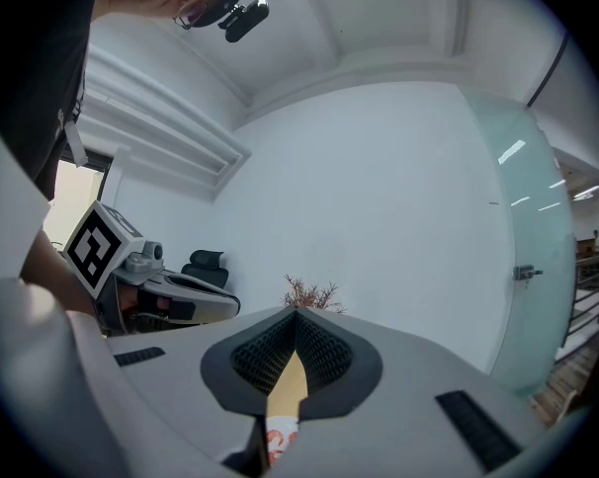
Taking depth into account, the spot at pixel (294, 253) and the spot at pixel (176, 186) are 124.5 cm apart.
The distance between the lens and the spot at pixel (309, 147) is 102.4 cm.
A string stretched from the spot at pixel (309, 147) to the spot at pixel (392, 187) would measure 66.4 cm.
The camera sees the spot at pixel (363, 262) at a depth of 80.2 cm.
The depth at the spot at pixel (404, 228) is 71.9 cm.
